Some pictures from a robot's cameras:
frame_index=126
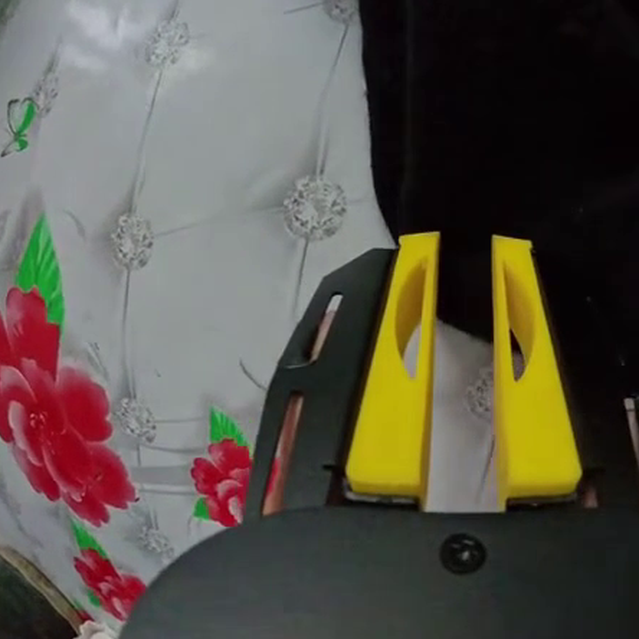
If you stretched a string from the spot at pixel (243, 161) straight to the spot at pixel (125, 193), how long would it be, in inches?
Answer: 3.6 inches
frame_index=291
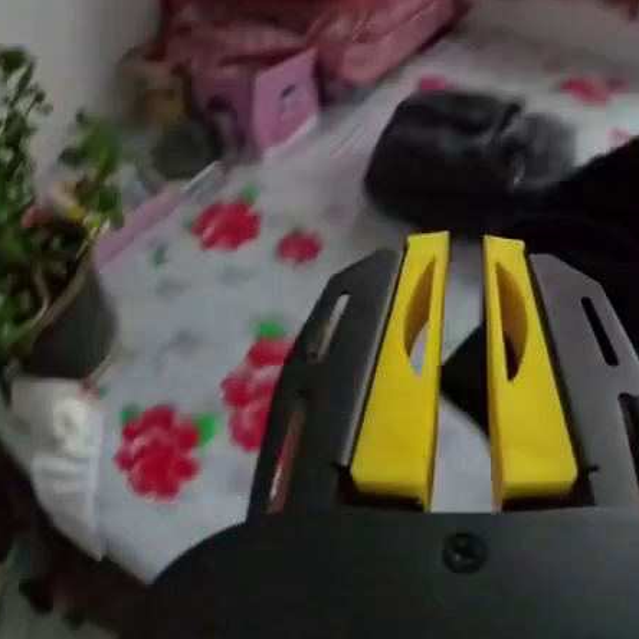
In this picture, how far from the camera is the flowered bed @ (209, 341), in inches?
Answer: 27.6 inches
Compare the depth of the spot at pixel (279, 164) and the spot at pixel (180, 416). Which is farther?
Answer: the spot at pixel (279, 164)
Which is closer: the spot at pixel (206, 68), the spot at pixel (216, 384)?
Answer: the spot at pixel (216, 384)
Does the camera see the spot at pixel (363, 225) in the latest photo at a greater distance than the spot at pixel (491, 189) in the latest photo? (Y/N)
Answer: Y
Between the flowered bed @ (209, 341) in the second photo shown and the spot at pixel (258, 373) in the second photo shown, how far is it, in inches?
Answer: 4.3 inches
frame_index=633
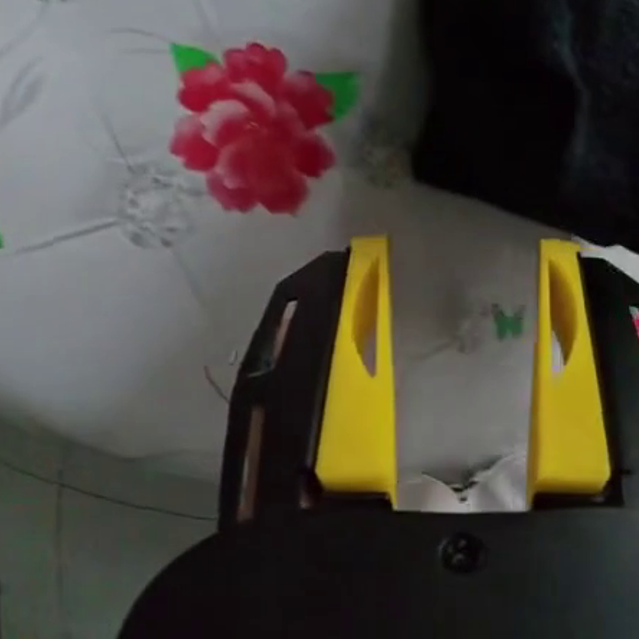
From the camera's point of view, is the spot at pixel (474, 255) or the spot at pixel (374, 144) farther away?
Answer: the spot at pixel (474, 255)
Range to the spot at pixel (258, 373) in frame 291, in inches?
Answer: 25.7 inches
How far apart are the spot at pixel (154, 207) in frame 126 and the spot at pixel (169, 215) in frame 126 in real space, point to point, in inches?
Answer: 0.5 inches
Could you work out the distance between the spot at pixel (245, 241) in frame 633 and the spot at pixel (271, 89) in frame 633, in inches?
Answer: 3.1 inches
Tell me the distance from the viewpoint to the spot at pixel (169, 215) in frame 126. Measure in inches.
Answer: 9.9 inches
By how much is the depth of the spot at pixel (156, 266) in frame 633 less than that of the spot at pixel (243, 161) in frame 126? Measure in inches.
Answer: 1.7 inches
